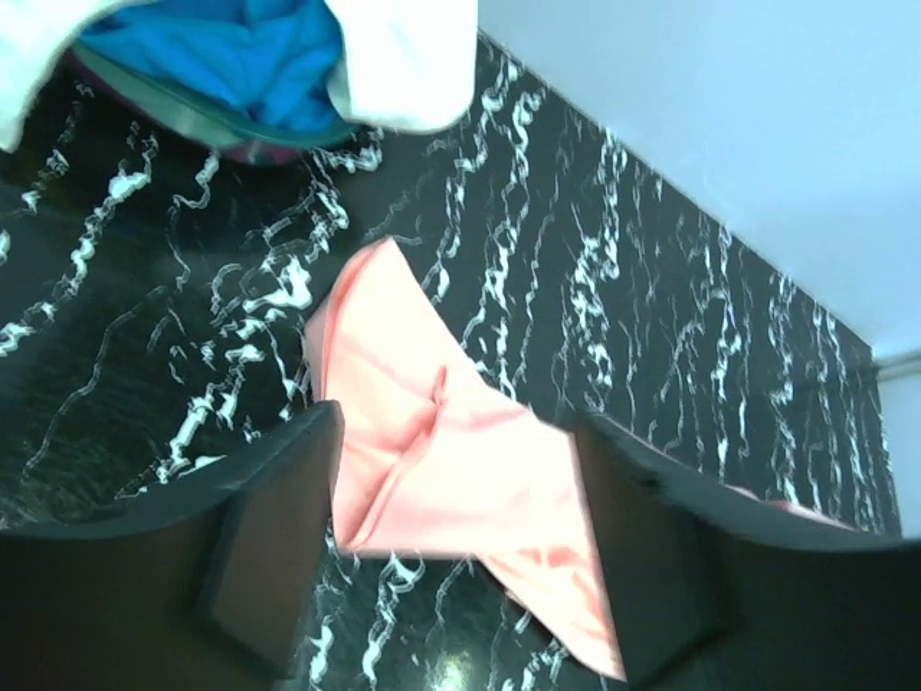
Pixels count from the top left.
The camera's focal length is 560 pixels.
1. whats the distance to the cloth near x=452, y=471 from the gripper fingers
25.3cm
